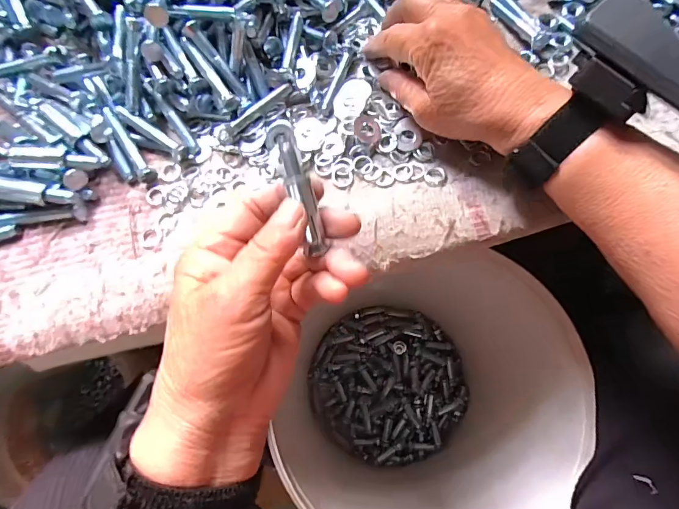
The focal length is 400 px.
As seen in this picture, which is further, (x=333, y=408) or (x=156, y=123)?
(x=333, y=408)

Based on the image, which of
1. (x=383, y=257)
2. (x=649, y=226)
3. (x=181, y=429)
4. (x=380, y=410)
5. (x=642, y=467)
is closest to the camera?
(x=181, y=429)

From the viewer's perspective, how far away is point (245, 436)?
185mm

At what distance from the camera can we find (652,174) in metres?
0.194

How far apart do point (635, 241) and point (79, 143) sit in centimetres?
33.5

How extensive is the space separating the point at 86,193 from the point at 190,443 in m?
0.186

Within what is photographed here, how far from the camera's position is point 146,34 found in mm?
265

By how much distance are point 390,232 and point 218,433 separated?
15.1cm

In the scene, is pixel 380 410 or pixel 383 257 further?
pixel 380 410

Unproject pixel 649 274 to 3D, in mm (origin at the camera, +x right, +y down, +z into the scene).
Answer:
(155, 10, 198)

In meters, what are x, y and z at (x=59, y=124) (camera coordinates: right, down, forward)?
(-0.186, -0.086, 0.263)

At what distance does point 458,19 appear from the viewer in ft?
0.754

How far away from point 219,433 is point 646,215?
22.7 cm

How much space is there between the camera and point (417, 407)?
0.653m

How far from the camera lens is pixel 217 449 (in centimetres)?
17.7

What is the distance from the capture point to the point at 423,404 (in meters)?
0.652

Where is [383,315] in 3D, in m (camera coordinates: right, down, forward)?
(0.083, 0.115, 0.750)

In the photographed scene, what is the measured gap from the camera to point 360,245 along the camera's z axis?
0.255 metres

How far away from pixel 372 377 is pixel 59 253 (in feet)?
1.695

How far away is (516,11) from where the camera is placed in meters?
0.309

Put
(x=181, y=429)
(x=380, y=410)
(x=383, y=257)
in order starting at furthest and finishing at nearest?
(x=380, y=410), (x=383, y=257), (x=181, y=429)

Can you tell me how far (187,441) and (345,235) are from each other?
0.379 feet

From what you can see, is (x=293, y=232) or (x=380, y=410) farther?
(x=380, y=410)
